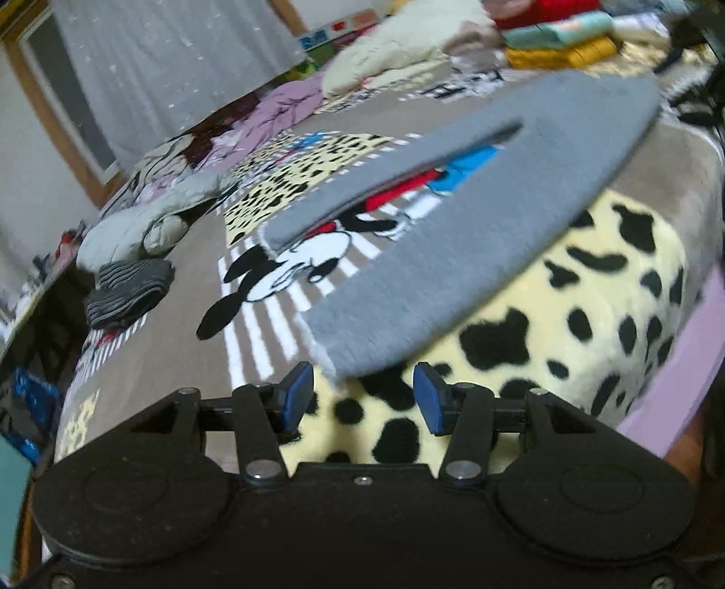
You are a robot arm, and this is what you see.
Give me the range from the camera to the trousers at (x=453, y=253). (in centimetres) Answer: 19.8 cm
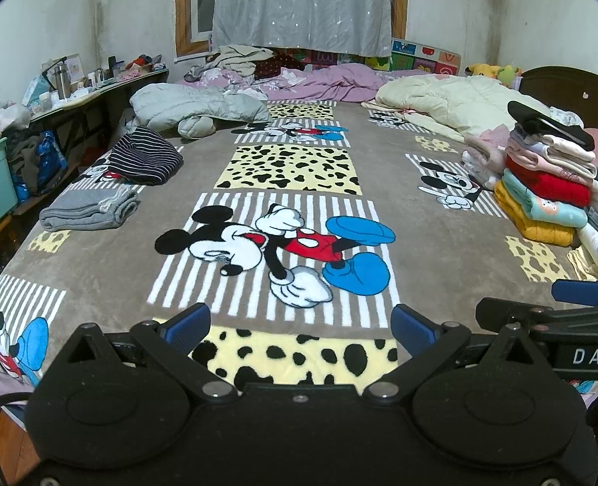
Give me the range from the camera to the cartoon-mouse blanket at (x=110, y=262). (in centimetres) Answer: 37.2 cm
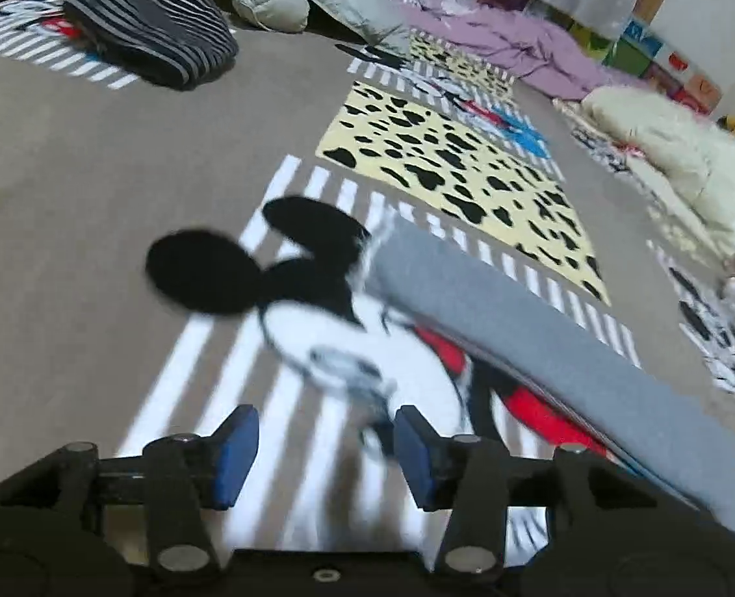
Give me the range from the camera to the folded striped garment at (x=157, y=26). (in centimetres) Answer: 36.9 cm
